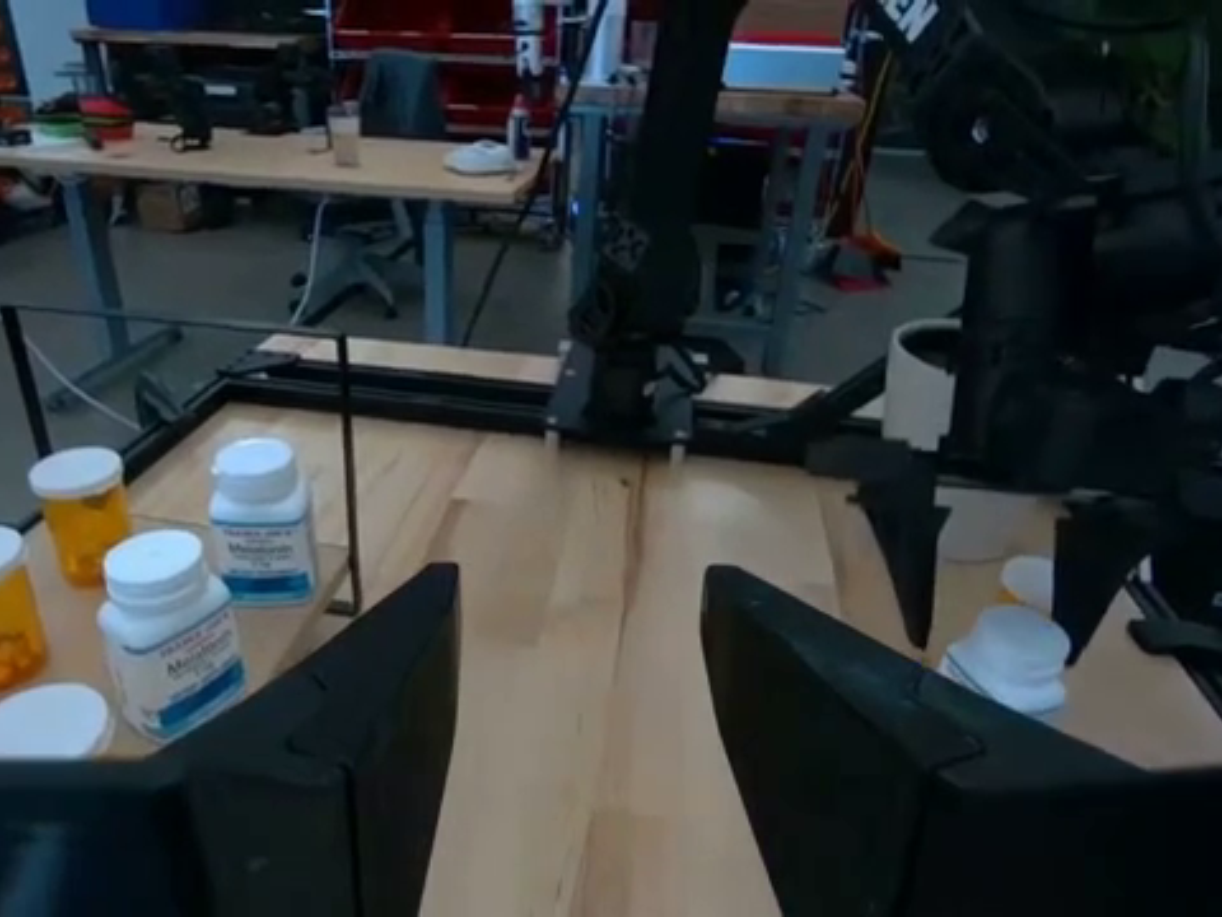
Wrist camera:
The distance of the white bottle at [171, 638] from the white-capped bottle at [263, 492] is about 3.6 inches.
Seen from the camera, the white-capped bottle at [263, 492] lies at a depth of 16.2 inches.
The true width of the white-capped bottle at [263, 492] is 1.9 inches.
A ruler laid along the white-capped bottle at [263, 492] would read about 3.5 inches.
